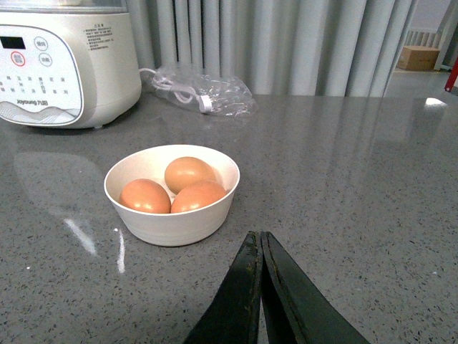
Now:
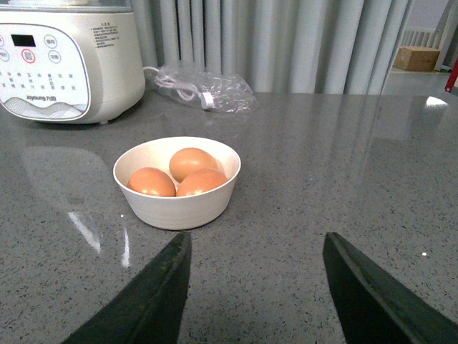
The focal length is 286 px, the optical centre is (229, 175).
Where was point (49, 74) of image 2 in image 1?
[40, 78]
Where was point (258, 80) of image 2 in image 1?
[258, 82]
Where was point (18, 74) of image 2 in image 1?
[8, 78]
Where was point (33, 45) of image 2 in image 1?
[23, 47]
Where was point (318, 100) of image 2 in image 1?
[319, 103]
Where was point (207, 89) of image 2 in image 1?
[205, 92]
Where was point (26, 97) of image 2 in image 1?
[16, 101]
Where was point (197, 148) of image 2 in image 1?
[194, 157]
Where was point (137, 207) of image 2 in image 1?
[130, 223]
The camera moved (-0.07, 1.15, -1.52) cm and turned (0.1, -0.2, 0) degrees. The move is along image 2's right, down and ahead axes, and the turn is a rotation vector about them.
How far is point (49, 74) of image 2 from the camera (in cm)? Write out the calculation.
In image 1: (40, 78)
Lens distortion: small
With the camera's turn undone = (40, 78) rotated by (-0.1, 0.2, 0) degrees = (42, 79)
Parallax in x = 42 - 49 = -7 px, too small to triangulate
Depth by eye: about 39.6 cm
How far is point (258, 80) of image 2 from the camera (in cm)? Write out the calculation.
In image 1: (258, 82)
Lens distortion: small
With the camera's turn undone = (258, 82) rotated by (-0.1, 0.2, 0) degrees = (259, 83)
Parallax in y = 83 - 80 = 3 px, too small to triangulate
Depth by eye: about 68.9 cm
